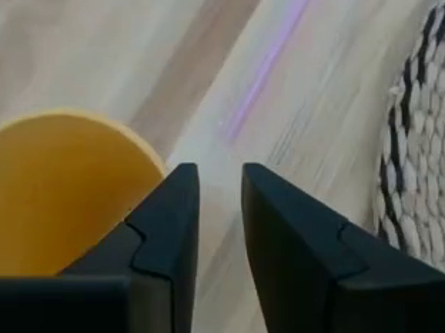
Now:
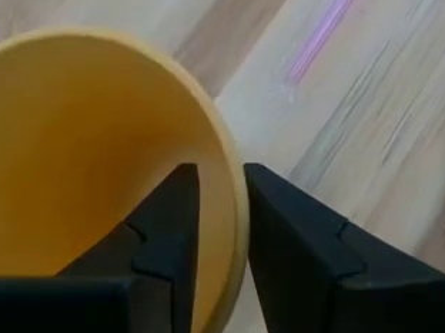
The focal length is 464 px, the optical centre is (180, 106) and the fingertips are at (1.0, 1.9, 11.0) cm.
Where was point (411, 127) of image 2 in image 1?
[327, 173]
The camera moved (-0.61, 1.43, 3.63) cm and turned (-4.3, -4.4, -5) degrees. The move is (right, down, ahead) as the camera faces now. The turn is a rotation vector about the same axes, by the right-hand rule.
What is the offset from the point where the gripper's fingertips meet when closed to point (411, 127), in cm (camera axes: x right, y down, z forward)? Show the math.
In image 1: (327, 173)
Lens distortion: small
Without the rotation = (327, 173) rotated by (4.3, 4.4, 5) degrees = (361, 153)
Disparity in x = 361 - 411 = -50 px
Pixels from centre = 361 - 180 = 181 px
Depth = (focal length * move right - pixels from centre * move ahead) / disparity = (464 * (-0.61) - 181 * 3.63) / (-50) = (-283.04 - 657.03) / (-50) = -940.07 / (-50) = 18.8 cm
Right of the camera = (x - centre x) * depth / focal length = (411 - 180) * 18.8 / 464 = 9.4 cm
Down from the camera = (y - centre y) * depth / focal length = (127 - 106) * 18.8 / 464 = 0.9 cm
Offset = (right, down, depth) - fingertips = (9.4, 0.9, 18.8) - (1.0, 1.9, 11.0) = (8.4, -1.0, 7.8) cm
Would closing now pinch that exact spot? no
